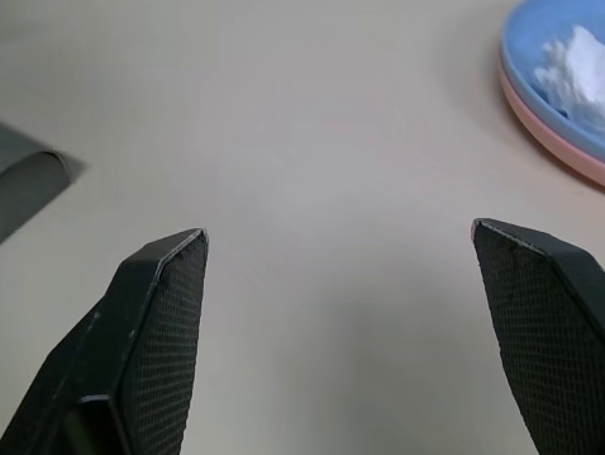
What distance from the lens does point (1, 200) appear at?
0.23 m

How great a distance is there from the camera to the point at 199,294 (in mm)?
97

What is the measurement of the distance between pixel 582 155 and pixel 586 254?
0.20 m

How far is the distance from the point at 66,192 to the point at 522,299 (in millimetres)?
240

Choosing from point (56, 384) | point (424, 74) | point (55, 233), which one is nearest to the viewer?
point (56, 384)

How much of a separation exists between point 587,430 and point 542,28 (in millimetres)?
320

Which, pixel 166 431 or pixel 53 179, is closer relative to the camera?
pixel 166 431

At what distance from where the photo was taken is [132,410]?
0.202ft

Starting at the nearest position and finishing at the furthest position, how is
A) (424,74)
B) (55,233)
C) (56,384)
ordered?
1. (56,384)
2. (55,233)
3. (424,74)

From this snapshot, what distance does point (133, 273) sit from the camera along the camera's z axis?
2.88 inches

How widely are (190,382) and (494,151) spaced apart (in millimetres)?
235

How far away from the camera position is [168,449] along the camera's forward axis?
0.07m

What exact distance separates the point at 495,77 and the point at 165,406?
31.0 cm

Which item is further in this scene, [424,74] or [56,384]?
[424,74]

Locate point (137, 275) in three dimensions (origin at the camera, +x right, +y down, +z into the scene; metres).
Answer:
(-0.024, 0.007, 0.073)

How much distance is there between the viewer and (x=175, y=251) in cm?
8.1

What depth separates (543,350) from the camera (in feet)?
0.25

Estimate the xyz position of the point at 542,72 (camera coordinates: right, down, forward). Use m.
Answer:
(0.134, -0.086, 0.275)

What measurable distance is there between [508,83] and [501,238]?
217 millimetres

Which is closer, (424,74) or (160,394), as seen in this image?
(160,394)

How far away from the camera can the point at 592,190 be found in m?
0.25

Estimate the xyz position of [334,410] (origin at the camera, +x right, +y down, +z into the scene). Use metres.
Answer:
(0.010, 0.057, 0.159)

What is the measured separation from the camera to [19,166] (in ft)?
0.76
